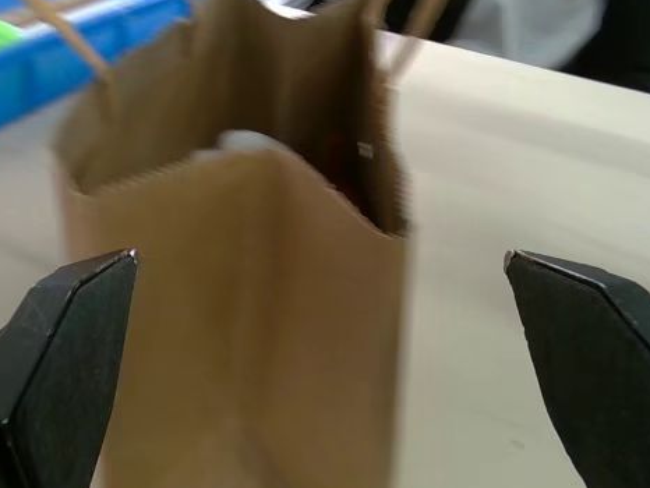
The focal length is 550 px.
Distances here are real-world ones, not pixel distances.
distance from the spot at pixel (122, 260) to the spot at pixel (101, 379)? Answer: about 22 millimetres
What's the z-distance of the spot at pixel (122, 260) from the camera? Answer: about 92 millimetres
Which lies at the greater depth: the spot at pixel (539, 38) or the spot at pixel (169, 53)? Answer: the spot at pixel (539, 38)
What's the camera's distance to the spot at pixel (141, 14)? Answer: about 514 millimetres
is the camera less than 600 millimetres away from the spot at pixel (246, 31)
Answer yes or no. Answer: yes
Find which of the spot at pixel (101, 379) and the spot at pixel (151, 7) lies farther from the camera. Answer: the spot at pixel (151, 7)
